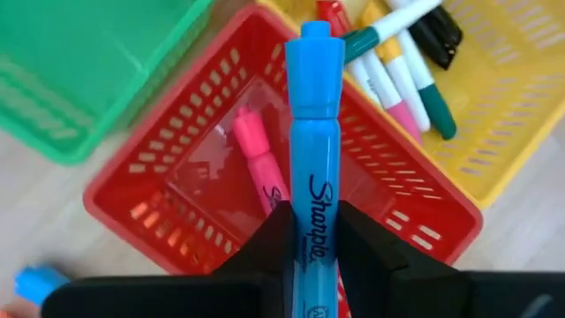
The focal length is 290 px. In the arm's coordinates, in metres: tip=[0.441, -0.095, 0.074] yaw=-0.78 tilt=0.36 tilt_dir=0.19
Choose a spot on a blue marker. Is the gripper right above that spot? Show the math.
Blue marker: at (314, 151)
Where the gripper would land: (281, 188)
Gap right in the picture ≈ -0.007 m (as if seen from straight overhead; perspective puts the point's pixel right of the landing spot)
Gap up in the picture ≈ 0.024 m
Picture right, in the arm's axes = (cos(yaw), sin(yaw)) = (cos(-0.78), sin(-0.78)) = (0.711, -0.703)
Picture up, in the arm's axes = (-sin(yaw), cos(yaw)) = (0.703, 0.711)
Move = gap right × picture right + gap up × picture up = -0.007 × (0.711, -0.703) + 0.024 × (0.703, 0.711) = (0.012, 0.022) m
Target = tip + move = (0.441, -0.095) + (0.012, 0.022) = (0.453, -0.073) m
Length of the move = √(0.012² + 0.022²) = 0.025 m
Lined up (within 0.02 m)? 0.025 ≥ 0.02, so no
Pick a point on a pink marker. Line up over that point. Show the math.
Pink marker: at (260, 163)
Where the gripper would land: (281, 188)
Gap right in the picture ≈ -0.012 m
Gap up in the picture ≈ 0.015 m
Picture right, in the arm's axes = (cos(yaw), sin(yaw)) = (cos(-0.78), sin(-0.78)) = (0.711, -0.703)
Picture up, in the arm's axes = (-sin(yaw), cos(yaw)) = (0.703, 0.711)
Move = gap right × picture right + gap up × picture up = -0.012 × (0.711, -0.703) + 0.015 × (0.703, 0.711) = (0.002, 0.019) m
Target = tip + move = (0.441, -0.095) + (0.002, 0.019) = (0.443, -0.076) m
Length of the move = √(0.002² + 0.019²) = 0.019 m
Already lined up (within 0.02 m)? 0.019 < 0.02, so yes
